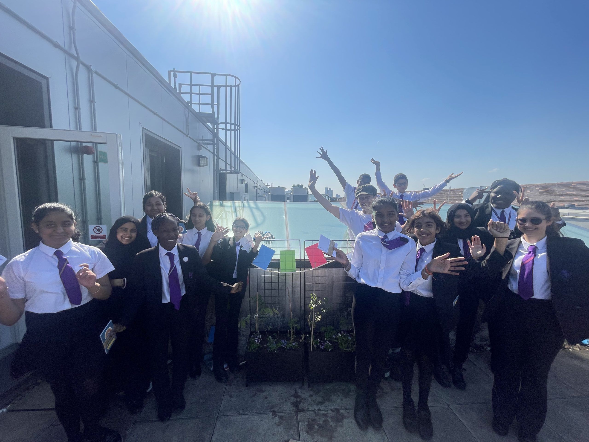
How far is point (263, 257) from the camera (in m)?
2.906
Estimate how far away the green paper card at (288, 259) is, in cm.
288.9
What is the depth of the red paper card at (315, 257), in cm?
282.6
